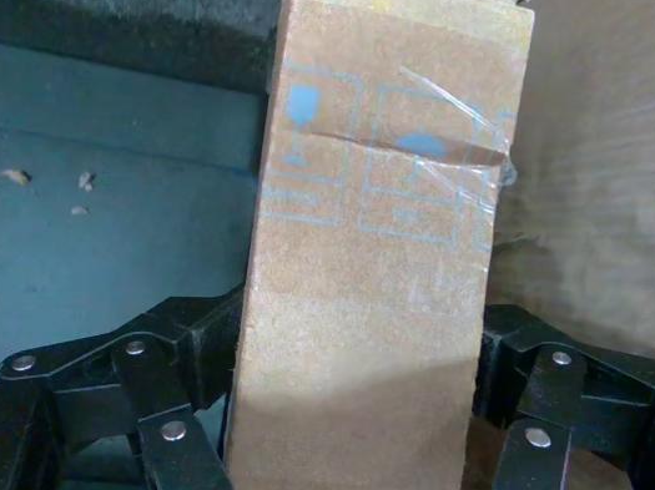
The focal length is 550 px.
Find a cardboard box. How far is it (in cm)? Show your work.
Pixel: (402, 45)
Opposite edges: (255, 229), (487, 263)
Span in pixels = √((487 − 255)² + (263 − 229)²) = 234 px
True span ≈ 5.0 cm
Depth = focal length × true span ÷ span in pixels = 550 × 5.0 ÷ 234 = 11.8 cm
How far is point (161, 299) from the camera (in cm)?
30.6
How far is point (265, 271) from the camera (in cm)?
11.5
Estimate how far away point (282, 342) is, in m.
0.115
